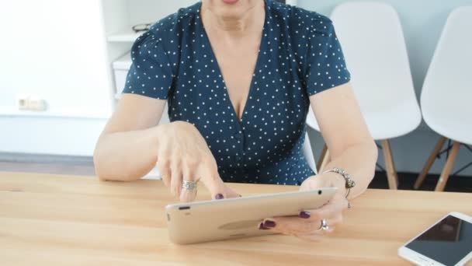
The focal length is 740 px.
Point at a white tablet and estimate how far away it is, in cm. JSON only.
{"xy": [237, 214], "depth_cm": 100.3}
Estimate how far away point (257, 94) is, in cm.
136.1
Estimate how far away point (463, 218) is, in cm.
112.8
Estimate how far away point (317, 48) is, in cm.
134.9
